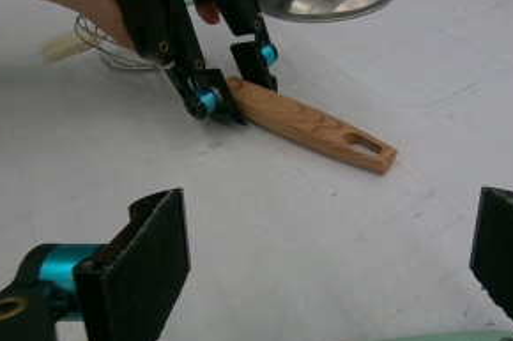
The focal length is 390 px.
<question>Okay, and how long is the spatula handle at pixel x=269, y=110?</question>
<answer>107 millimetres</answer>
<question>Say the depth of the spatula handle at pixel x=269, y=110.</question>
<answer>232 millimetres</answer>
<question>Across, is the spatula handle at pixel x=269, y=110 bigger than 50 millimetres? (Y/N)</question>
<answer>N</answer>
